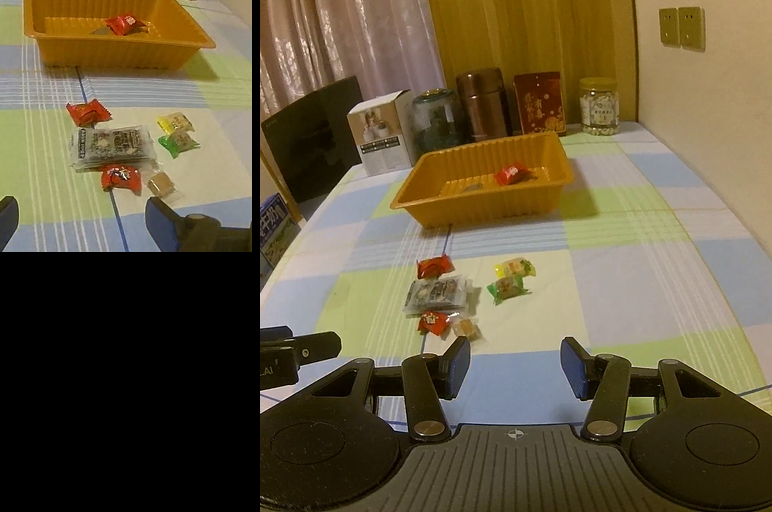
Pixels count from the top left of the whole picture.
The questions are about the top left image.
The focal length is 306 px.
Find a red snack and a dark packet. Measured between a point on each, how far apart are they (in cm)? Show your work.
Red snack: pixel (123, 24), depth ≈ 49.9 cm
Dark packet: pixel (112, 148), depth ≈ 30.1 cm
Difference in the image plane ≈ 20.1 cm
Depth difference = 49.9 − 30.1 = 19.8 cm
Straight-line distance = √(difference in the image plane² + depth difference²) = √(20.1² + 19.8²) = 28.2 cm
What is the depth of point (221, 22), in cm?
62.9
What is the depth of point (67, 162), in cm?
30.9
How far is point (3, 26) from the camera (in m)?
0.483
